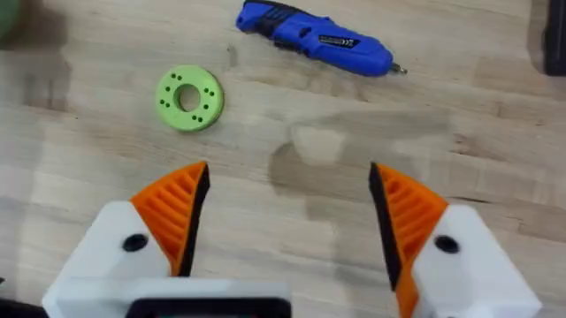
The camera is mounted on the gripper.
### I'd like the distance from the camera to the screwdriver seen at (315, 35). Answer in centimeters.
Somewhere near 40.0 cm.

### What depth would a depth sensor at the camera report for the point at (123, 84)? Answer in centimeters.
Looks like 45.8 cm.

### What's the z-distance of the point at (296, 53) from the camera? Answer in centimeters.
That's 44.3 cm.

